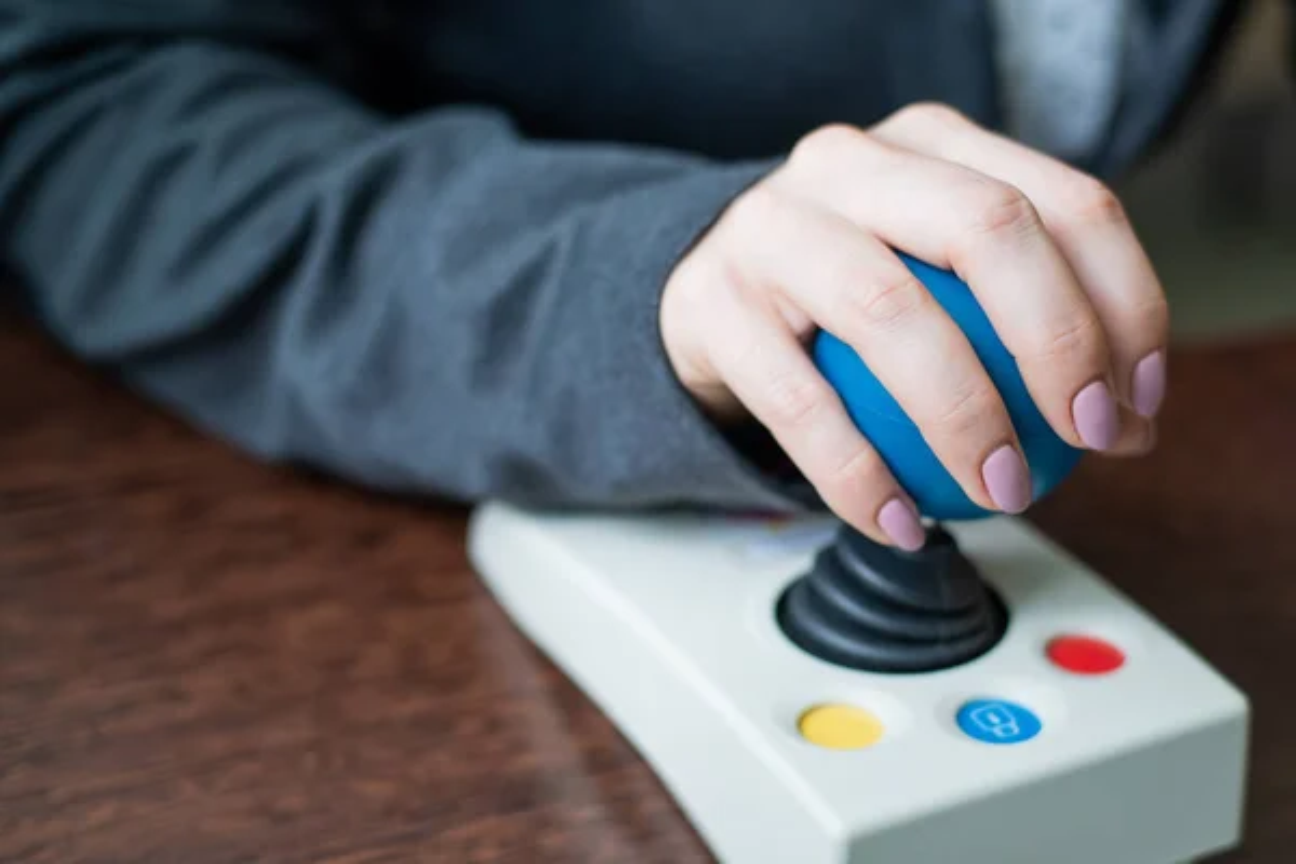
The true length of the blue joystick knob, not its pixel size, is 6.5 cm.
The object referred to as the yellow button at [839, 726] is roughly 2.0 cm long.
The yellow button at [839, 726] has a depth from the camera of 53.8 cm.
